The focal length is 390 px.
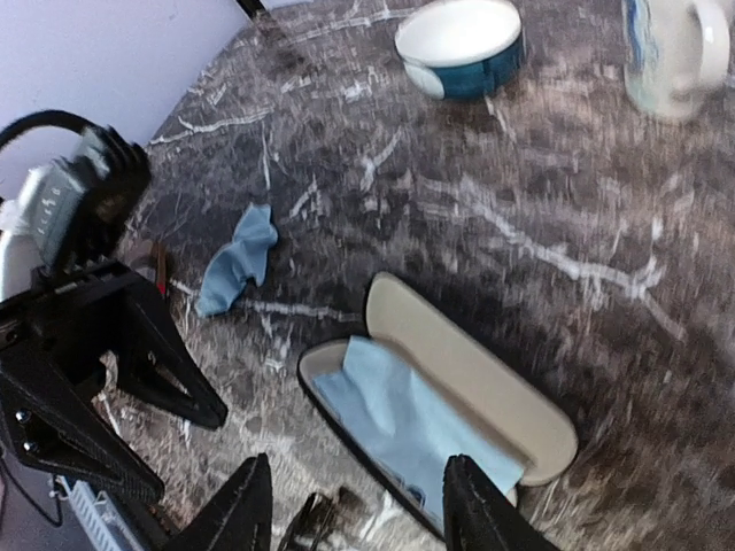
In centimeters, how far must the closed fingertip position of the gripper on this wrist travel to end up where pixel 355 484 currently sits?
16.5

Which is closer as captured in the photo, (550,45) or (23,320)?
(23,320)

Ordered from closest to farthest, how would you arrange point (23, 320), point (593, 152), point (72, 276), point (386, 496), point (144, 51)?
1. point (23, 320)
2. point (72, 276)
3. point (386, 496)
4. point (593, 152)
5. point (144, 51)

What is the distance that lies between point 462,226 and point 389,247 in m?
0.057

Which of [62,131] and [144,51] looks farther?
[144,51]

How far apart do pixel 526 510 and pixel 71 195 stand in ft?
0.861

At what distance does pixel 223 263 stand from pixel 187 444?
167 mm

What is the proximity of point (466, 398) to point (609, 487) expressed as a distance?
0.105 m

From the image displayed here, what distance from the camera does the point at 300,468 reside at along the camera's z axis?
10.04 inches

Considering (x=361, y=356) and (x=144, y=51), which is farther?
(x=144, y=51)

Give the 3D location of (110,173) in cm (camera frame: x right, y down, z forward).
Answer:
(-8.2, -3.4, 11.0)

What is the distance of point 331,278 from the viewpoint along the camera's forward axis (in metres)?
0.310

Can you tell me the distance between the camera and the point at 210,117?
52.0cm

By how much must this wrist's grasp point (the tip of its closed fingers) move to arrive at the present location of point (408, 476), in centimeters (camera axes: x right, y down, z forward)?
(2.6, 5.2, 9.2)

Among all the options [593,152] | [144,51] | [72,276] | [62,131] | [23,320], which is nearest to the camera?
[23,320]

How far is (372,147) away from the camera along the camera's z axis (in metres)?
0.350

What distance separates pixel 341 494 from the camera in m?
0.236

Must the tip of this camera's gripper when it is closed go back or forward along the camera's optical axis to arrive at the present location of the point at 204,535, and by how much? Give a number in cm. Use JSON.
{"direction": "back", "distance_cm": 3.5}

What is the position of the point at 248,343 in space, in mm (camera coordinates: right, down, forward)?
(-90, 56, 319)

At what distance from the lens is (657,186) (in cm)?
22.2

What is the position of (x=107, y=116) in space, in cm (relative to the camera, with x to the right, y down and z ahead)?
(-43.5, -27.9, 55.4)

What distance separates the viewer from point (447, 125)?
1.064 ft

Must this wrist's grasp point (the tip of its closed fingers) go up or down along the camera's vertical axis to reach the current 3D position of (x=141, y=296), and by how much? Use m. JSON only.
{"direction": "up", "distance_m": 0.042}

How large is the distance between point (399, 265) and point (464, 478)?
214 mm

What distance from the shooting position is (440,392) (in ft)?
0.760

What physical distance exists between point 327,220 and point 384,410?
6.99 inches

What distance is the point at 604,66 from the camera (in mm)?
278
